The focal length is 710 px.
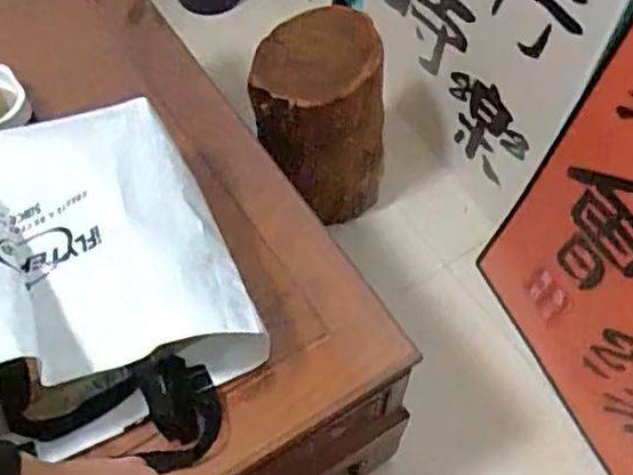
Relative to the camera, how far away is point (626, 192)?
1073mm

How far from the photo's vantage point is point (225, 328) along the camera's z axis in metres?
0.74

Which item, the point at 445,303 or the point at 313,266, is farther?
the point at 445,303

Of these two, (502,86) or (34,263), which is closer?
(34,263)

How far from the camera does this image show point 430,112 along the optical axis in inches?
60.85

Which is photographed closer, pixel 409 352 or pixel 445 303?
pixel 409 352

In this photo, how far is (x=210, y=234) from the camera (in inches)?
31.36

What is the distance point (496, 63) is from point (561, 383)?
1.954 feet

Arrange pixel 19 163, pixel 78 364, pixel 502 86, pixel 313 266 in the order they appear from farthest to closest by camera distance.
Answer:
1. pixel 502 86
2. pixel 313 266
3. pixel 19 163
4. pixel 78 364

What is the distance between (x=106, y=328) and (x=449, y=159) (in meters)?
0.99

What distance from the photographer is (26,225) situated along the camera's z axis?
2.633 feet

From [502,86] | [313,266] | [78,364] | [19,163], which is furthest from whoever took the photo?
[502,86]

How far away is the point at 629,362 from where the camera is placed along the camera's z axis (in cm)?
114.7

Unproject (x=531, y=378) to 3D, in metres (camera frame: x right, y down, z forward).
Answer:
(0.413, 0.272, 1.338)

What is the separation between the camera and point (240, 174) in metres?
1.00

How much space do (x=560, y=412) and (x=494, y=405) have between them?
0.12 metres

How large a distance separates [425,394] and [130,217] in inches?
32.02

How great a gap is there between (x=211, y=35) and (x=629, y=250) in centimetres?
113.7

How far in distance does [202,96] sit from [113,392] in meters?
0.46

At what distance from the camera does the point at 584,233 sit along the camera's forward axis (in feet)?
3.84

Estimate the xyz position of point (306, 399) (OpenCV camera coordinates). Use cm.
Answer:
(-1.1, 18.9, 82.2)

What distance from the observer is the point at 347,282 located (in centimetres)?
90.5

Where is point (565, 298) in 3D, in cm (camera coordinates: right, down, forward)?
(44.2, 11.0, 124.6)
